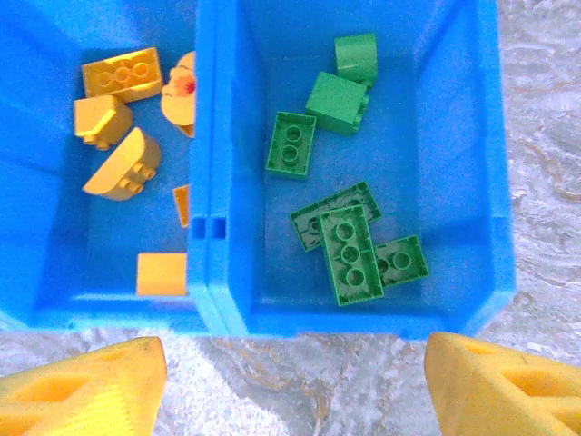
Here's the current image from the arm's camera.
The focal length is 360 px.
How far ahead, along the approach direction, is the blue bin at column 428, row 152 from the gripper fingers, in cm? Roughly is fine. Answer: roughly 19 cm
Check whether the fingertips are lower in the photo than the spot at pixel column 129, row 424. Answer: no
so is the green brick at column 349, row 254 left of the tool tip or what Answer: no
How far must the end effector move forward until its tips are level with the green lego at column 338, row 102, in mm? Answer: roughly 209 mm
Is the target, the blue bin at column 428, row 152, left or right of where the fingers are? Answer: right
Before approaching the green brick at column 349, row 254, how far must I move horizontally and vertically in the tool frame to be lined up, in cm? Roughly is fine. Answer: 4 cm to the right / 6 cm down
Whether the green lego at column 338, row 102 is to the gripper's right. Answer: yes
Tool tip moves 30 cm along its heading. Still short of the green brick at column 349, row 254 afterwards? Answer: no
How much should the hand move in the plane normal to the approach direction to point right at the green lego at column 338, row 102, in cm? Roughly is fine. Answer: 3 cm to the right / 4 cm up
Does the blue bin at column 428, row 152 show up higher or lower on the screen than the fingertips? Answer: higher
